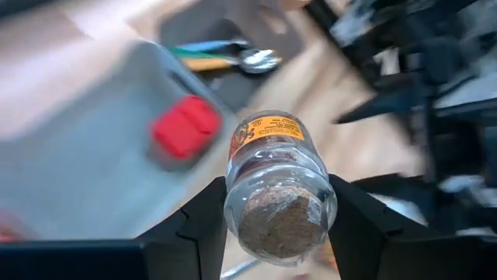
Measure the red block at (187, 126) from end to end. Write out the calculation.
True size ≈ 7.0 cm
Endpoints: (160, 150), (212, 107)
Apparent size = √((212 - 160)² + (150 - 107)²) = 67 px
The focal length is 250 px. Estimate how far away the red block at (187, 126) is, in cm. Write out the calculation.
Distance from the camera = focal length × true size / apparent size = 250 × 7.0 / 67 = 26.1 cm
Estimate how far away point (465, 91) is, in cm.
22.2
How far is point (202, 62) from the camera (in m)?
0.346
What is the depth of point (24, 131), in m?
0.255
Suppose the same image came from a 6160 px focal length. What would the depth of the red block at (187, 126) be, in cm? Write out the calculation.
Distance from the camera = focal length × true size / apparent size = 6160 × 7.0 / 67 = 643.6 cm
